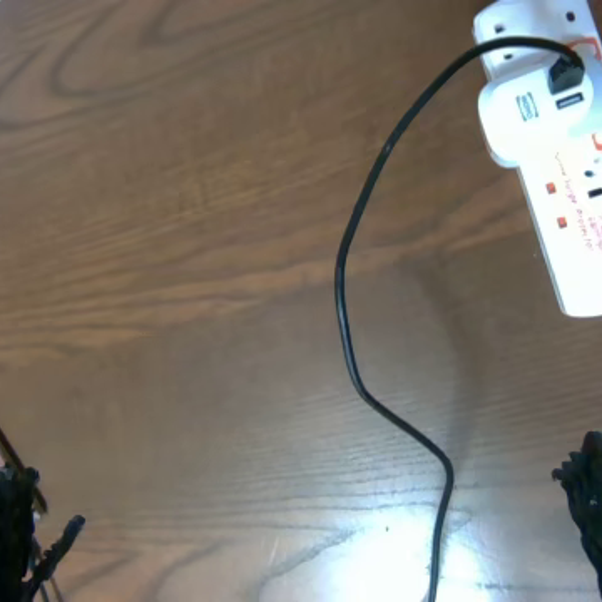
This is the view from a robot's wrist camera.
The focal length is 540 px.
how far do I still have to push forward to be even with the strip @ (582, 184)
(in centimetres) 25.8 cm
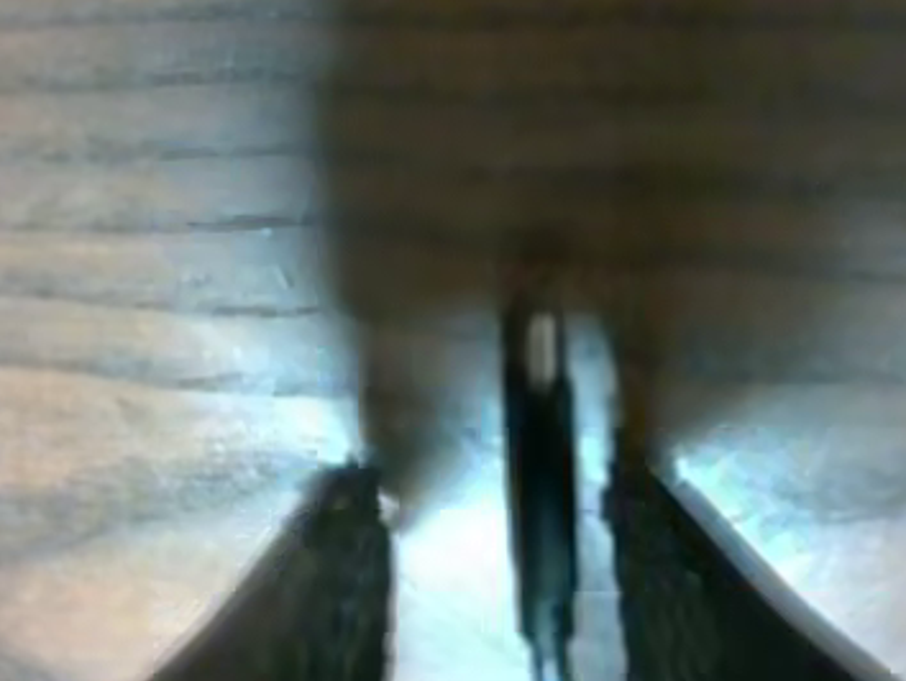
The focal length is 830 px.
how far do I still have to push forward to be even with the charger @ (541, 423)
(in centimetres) 0.6 cm
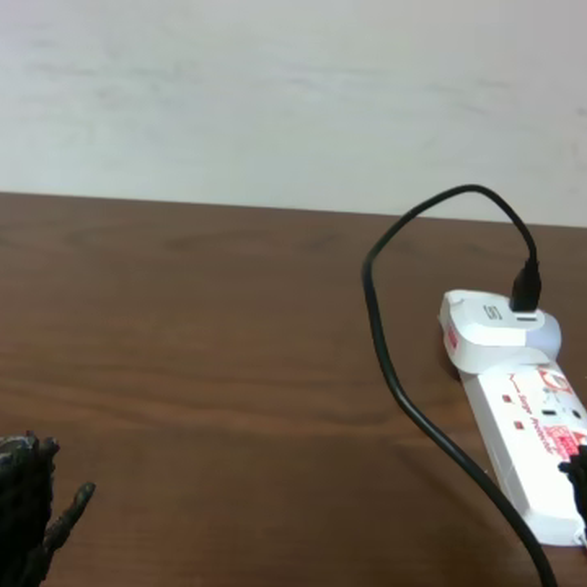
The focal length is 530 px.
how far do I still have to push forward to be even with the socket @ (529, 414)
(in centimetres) 18.4 cm
